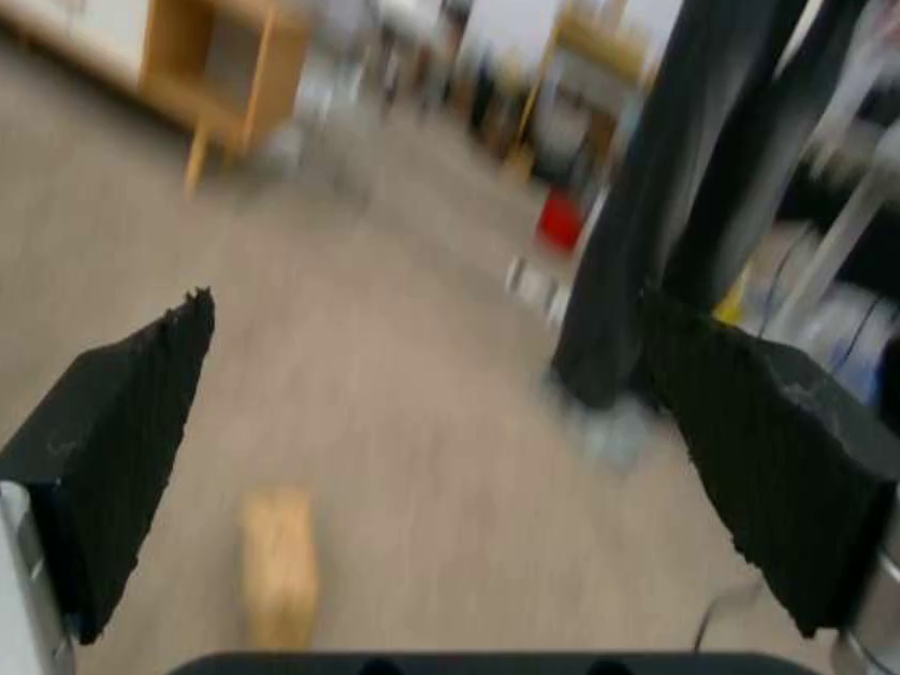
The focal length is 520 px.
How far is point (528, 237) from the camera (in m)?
2.503
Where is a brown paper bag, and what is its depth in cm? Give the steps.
Location: (279, 569)
Edges: (241, 568), (318, 568)
Apparent size = 318 - 241 = 77 px
Real size ≈ 9.2 cm
Depth = focal length × real size / apparent size = 520 × 9.2 / 77 = 62.1 cm
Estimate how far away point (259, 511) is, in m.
0.673
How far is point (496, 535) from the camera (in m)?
0.927
